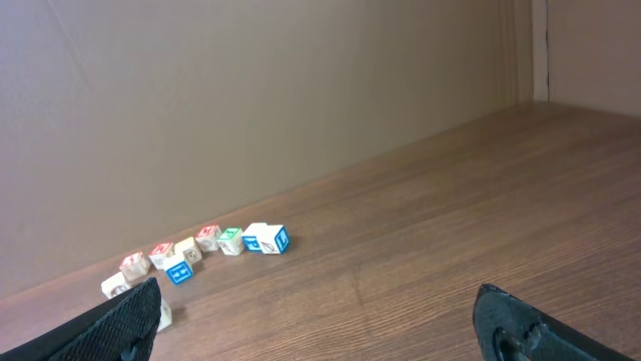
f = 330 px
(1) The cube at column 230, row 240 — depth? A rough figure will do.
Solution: 48 centimeters
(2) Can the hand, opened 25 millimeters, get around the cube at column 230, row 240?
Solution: No
